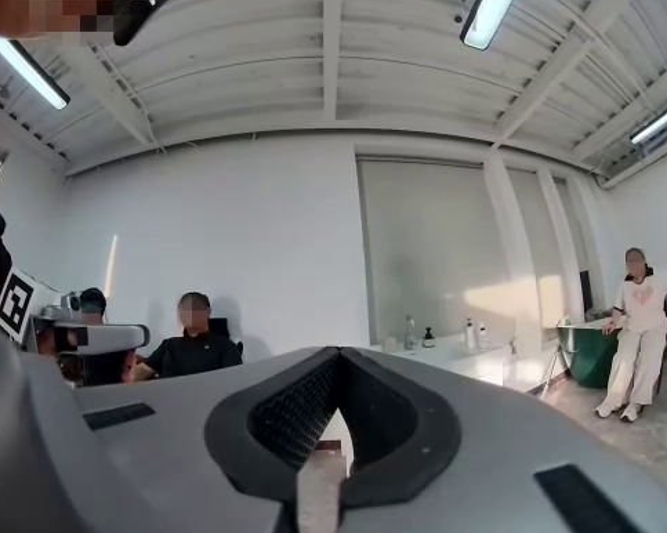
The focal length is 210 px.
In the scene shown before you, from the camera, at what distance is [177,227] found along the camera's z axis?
5.272 ft

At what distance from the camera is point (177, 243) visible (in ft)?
5.185

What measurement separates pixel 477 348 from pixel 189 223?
2442 mm

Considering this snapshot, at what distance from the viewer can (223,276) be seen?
1547 millimetres

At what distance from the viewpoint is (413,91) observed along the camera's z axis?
144.9 cm

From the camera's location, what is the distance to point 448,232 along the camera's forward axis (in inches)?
72.61

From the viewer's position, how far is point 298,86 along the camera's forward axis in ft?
4.627

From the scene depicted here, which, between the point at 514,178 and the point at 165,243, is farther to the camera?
the point at 514,178

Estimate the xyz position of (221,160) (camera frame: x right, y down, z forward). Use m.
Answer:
(-1.098, -1.008, 1.739)

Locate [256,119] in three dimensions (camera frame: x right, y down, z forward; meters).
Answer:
(-0.746, -1.377, 1.634)

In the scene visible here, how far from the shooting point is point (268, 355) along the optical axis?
145.4 cm

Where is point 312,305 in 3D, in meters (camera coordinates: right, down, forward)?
(-0.153, 0.292, 1.531)

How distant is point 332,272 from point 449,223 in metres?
1.283

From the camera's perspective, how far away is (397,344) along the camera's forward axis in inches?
55.85

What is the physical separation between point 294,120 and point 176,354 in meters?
2.051

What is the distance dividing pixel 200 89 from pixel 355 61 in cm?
135.7

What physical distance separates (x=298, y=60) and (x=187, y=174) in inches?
58.05

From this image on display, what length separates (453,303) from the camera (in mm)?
1726

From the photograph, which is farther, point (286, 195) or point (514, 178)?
point (514, 178)

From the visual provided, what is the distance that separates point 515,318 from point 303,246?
222.7cm

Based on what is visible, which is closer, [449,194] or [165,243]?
[165,243]
